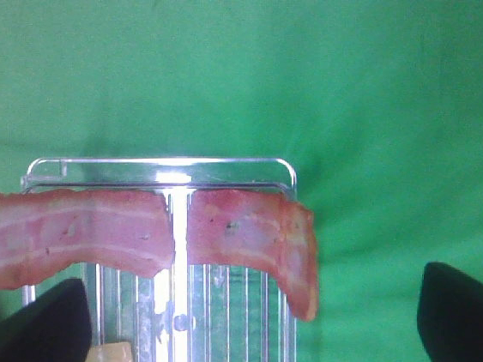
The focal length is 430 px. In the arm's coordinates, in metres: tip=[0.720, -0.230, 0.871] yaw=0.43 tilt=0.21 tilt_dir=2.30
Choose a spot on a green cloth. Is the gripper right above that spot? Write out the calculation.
Green cloth: at (387, 99)
Going straight down, the gripper lands at: (253, 210)
Offset right in the image: about 0.071 m
Offset up in the image: about 0.062 m
Image right, in the arm's axes = (cos(yaw), sin(yaw)) = (cos(0.43), sin(0.43)) = (0.909, 0.417)
Image up, in the arm's axes = (-sin(yaw), cos(yaw)) = (-0.417, 0.909)
Move = offset right * image right + offset up * image up = 0.071 * (0.909, 0.417) + 0.062 * (-0.417, 0.909) = (0.039, 0.086) m
New position = tip + move = (0.720, -0.230) + (0.039, 0.086) = (0.759, -0.144) m
Length of the move = sqrt(0.039^2 + 0.086^2) = 0.094 m
Lined up (within 0.02 m)? 0.094 >= 0.02, so no
